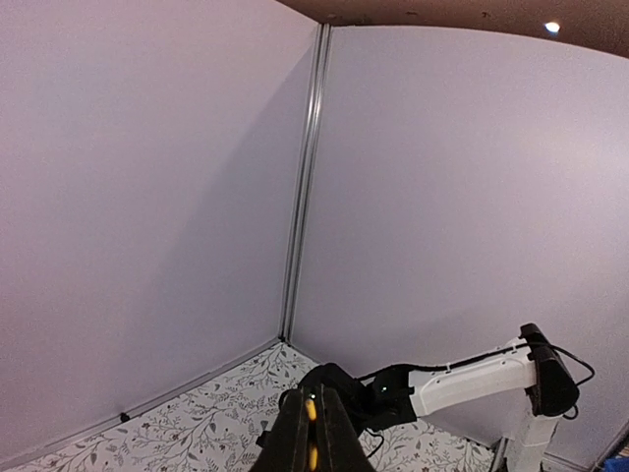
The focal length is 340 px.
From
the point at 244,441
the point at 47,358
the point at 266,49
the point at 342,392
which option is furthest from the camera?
the point at 266,49

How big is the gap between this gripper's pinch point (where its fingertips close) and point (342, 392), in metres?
0.38

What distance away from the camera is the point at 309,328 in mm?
1004

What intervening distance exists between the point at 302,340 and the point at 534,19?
292.9cm

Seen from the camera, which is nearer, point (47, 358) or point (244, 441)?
point (47, 358)

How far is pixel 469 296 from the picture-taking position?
0.69m

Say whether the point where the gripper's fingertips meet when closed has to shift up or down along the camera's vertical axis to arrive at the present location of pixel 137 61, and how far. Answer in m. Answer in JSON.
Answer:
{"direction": "up", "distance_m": 0.342}

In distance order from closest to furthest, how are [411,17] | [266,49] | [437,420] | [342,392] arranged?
1. [342,392]
2. [266,49]
3. [437,420]
4. [411,17]

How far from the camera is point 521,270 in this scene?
0.61 m

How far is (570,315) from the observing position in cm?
54.6

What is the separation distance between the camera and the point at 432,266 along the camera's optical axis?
2.413ft

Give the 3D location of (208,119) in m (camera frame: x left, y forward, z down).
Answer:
(0.206, 0.628, -0.225)

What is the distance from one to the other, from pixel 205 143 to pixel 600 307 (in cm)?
88.8

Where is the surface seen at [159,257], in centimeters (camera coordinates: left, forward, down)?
(30.6, 62.9, 5.2)

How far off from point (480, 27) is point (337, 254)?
2768mm

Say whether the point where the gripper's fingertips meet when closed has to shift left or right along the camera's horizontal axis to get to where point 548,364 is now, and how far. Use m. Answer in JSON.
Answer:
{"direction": "right", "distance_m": 0.297}

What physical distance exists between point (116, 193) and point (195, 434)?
529mm

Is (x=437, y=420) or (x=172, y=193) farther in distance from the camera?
(x=437, y=420)

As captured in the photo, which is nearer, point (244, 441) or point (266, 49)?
point (244, 441)

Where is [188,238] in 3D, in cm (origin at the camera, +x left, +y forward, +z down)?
(26.0, 67.5, 1.5)

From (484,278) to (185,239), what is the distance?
25.52 inches

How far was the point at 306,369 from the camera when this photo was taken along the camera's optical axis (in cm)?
89.6

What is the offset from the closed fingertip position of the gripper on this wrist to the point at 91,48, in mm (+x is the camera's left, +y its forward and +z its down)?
(349, 305, -342)

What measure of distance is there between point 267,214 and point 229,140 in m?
0.24

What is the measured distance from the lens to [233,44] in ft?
2.00

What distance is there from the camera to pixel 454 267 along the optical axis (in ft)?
2.31

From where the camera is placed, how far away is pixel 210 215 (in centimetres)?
70.8
